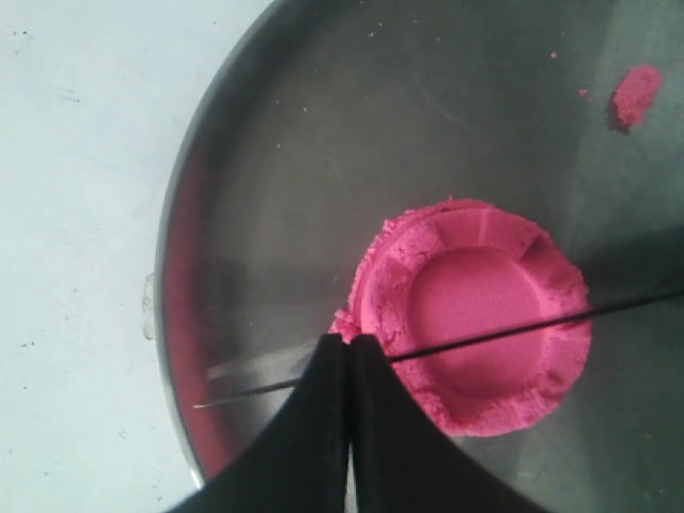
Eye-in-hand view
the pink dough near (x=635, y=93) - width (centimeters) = 1.2
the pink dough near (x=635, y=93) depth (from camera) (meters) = 0.181
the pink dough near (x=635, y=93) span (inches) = 0.8
